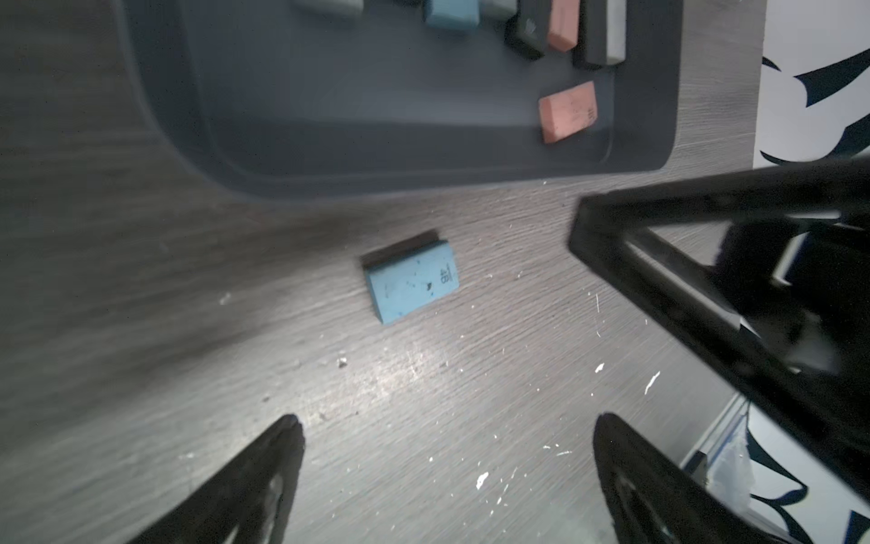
**Would the pink eraser at pixel (569, 108) be on the left or right hand side of a person looking over the camera's shoulder? Format: JSON**
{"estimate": "right"}

**Working rightmost-first in the camera view, which should be grasped before the other, the pink eraser at pixel (569, 108) or the blue eraser at pixel (412, 280)? Format: JSON**
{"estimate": "the pink eraser"}

